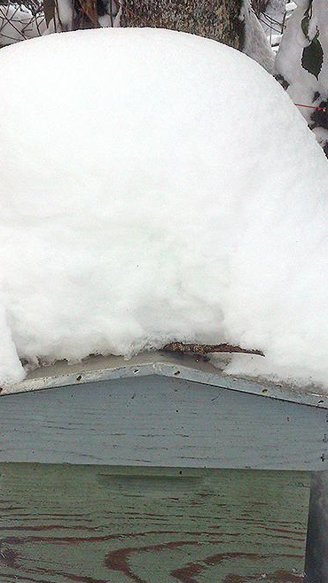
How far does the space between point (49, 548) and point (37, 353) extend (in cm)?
43

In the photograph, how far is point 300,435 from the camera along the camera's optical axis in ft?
4.03

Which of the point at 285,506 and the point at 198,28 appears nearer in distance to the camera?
the point at 285,506

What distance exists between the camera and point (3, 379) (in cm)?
116

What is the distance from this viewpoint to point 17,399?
1209mm

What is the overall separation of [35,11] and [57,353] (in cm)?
271

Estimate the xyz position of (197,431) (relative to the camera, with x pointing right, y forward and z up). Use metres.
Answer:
(0.06, 1.23, -0.27)

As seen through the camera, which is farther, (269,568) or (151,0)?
(151,0)

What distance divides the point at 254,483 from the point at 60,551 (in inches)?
16.7

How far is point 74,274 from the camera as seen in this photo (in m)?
1.14

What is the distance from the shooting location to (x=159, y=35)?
1237mm

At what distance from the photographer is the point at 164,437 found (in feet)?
4.04

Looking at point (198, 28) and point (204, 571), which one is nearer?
point (204, 571)

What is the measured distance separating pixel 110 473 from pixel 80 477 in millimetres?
63

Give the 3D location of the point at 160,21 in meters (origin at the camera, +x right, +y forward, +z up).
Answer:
(-0.01, 2.29, 0.90)

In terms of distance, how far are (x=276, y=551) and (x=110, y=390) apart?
0.49 m

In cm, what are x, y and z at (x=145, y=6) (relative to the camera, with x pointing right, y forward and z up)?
(-6, 230, 95)

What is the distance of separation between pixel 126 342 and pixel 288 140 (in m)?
0.47

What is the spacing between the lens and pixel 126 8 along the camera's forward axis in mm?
2361

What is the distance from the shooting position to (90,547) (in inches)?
51.5

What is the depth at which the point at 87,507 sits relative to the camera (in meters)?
1.29
